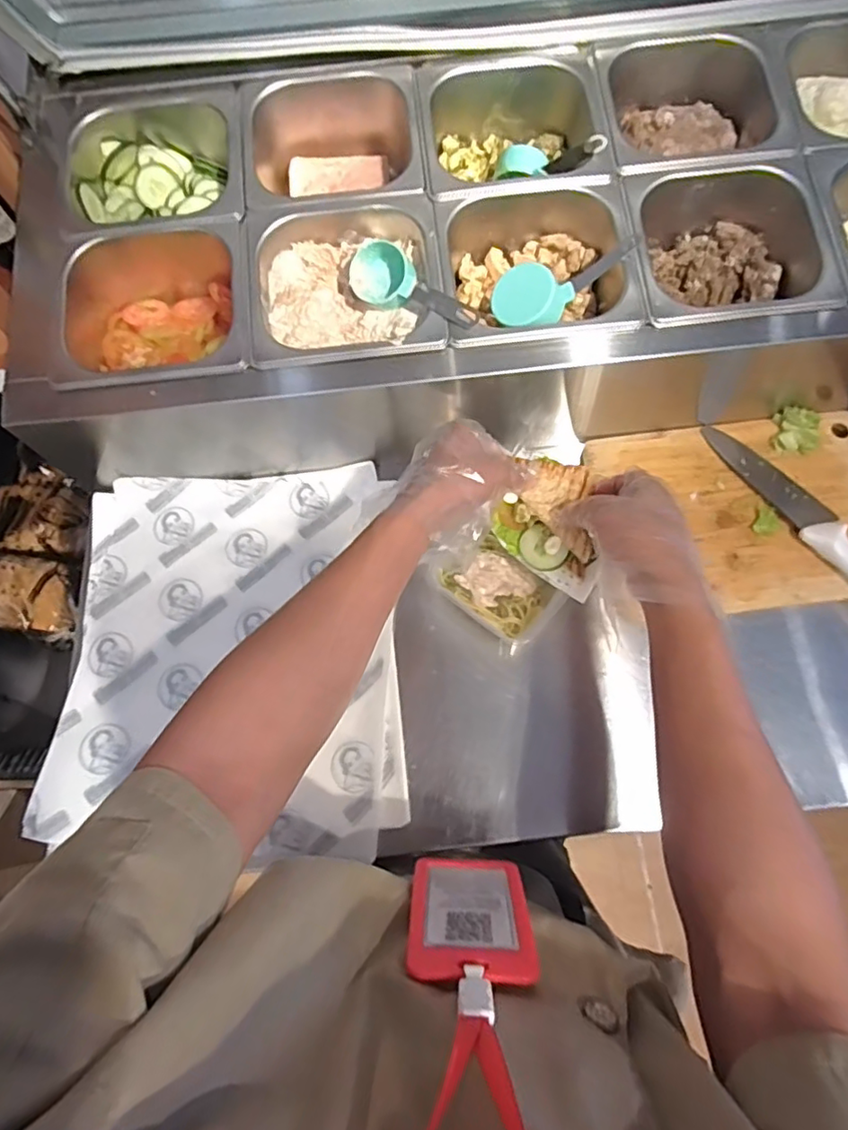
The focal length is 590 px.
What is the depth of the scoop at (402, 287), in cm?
53.5
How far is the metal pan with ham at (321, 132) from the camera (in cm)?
60.3
